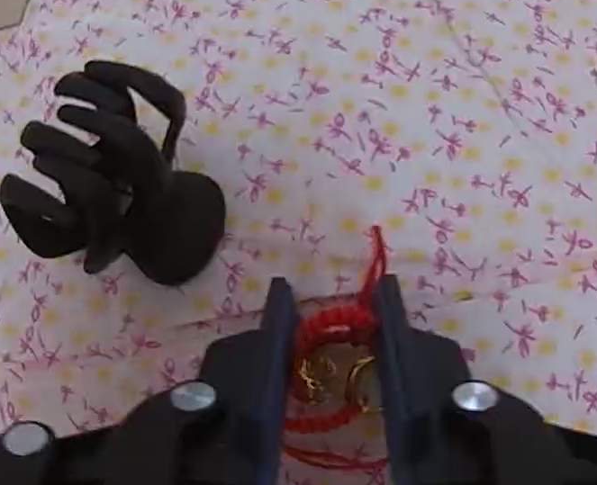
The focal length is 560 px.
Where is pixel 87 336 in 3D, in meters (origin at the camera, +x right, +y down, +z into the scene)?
(-0.054, 0.026, 0.136)

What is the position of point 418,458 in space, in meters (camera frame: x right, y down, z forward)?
(0.016, 0.031, 0.073)

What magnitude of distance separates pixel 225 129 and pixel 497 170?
7.7 centimetres

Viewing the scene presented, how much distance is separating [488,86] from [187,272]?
0.328ft

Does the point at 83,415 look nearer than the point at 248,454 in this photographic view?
No

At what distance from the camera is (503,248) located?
134mm

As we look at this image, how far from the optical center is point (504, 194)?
0.457 feet

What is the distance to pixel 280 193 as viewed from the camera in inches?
5.75

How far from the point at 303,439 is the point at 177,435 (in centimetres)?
5.6

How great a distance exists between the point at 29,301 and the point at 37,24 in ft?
0.348

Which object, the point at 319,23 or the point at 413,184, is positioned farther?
the point at 319,23

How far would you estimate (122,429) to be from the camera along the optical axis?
0.073 meters

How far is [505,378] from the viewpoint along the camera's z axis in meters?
0.122

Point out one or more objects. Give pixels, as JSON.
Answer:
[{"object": "red cord bracelet", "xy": [334, 327]}]

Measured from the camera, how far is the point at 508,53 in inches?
6.11

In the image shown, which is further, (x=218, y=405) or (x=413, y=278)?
(x=413, y=278)

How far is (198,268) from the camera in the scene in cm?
14.0

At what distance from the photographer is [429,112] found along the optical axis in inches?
5.92
